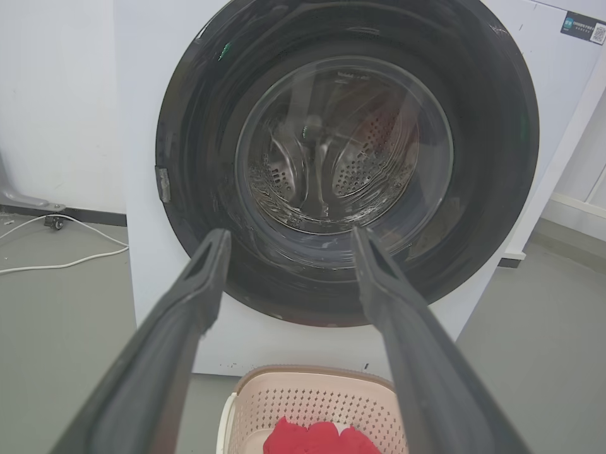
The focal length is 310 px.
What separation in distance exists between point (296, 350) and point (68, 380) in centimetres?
44.9

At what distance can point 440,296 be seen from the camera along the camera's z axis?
0.48 metres

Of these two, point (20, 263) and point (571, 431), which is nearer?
point (571, 431)

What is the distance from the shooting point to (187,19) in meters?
0.34

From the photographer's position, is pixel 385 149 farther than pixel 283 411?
No

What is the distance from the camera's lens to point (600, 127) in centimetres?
143.5

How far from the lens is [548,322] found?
992 mm

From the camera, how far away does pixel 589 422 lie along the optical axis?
693 mm

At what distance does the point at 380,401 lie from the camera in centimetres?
54.3

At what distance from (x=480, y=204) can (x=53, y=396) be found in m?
0.80

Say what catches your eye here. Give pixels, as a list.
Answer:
- bulging clear glass bowl (344, 145)

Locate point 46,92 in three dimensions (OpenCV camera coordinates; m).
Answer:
(-0.757, -0.398, 0.862)

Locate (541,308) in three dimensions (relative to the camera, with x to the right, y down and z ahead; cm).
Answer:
(80.9, 27.6, 105.1)

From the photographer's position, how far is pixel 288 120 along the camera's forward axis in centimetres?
42.5

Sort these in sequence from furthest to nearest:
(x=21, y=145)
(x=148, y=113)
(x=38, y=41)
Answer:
1. (x=21, y=145)
2. (x=38, y=41)
3. (x=148, y=113)

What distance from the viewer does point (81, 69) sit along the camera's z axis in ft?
2.76

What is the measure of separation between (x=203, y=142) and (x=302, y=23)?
179mm

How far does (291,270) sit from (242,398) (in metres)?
0.22
